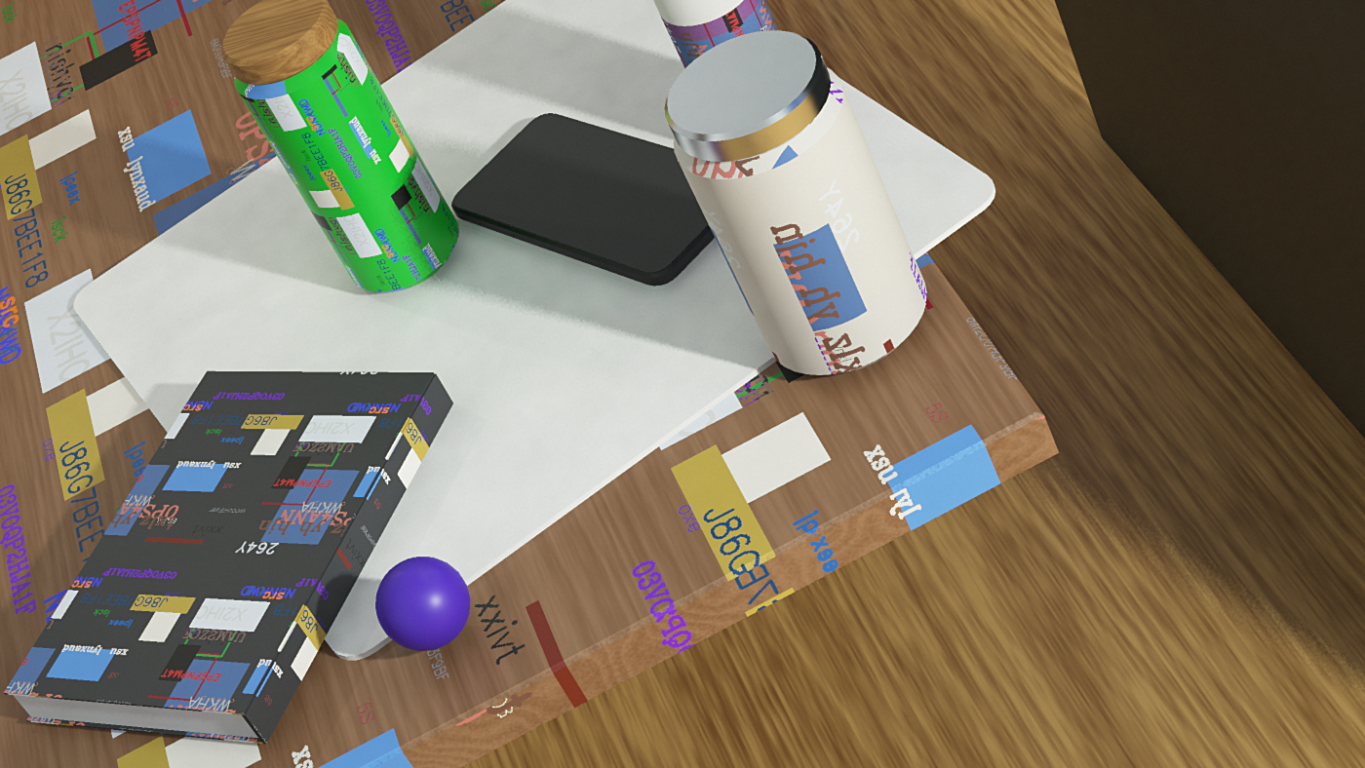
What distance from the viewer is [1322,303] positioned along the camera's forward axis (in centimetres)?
192.0

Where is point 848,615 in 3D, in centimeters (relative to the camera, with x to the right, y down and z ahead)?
(12.9, 17.9, 206.7)

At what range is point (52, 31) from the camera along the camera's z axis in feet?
5.455

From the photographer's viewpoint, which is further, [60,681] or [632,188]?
[632,188]

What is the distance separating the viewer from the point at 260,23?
125.1 centimetres

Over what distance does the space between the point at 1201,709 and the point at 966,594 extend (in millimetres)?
228

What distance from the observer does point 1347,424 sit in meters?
2.018

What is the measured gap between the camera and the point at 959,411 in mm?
1120

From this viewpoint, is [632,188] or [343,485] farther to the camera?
[632,188]

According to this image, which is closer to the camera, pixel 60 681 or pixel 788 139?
pixel 788 139

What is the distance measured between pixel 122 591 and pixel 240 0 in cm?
51.5

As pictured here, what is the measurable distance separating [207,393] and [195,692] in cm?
19.9

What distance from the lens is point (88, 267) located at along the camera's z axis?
1452mm

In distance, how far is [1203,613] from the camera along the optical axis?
1.939 metres

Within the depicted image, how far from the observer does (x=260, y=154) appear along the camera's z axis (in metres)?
1.469

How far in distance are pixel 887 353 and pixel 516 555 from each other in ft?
0.601

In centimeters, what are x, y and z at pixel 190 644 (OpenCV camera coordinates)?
(-21.4, 11.3, 115.8)
